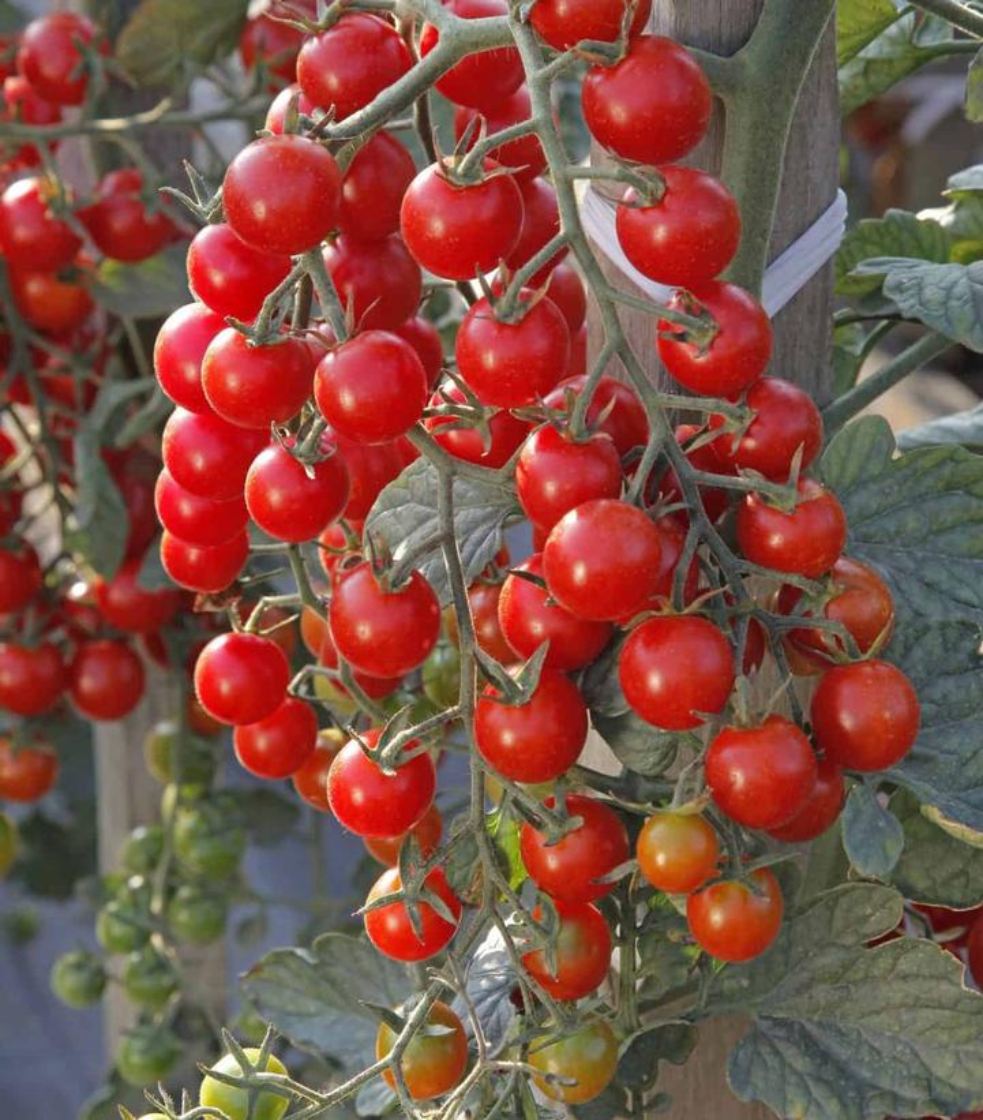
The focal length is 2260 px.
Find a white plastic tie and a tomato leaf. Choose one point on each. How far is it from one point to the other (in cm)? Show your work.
White plastic tie: pixel (777, 272), depth ~ 57.6 cm
Tomato leaf: pixel (423, 524), depth ~ 55.0 cm
Gap across the image ~ 11.1 cm
Depth gap = 57.6 - 55.0 = 2.6 cm
Distance = sqrt(gap across the image**2 + depth gap**2) = sqrt(11.1**2 + 2.6**2) = 11.4 cm
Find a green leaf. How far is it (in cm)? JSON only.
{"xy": [327, 995], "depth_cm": 66.4}
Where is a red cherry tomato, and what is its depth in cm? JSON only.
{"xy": [865, 715], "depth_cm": 50.1}
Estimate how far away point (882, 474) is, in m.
0.564
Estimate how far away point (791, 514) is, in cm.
49.2
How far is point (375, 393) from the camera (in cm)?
48.5
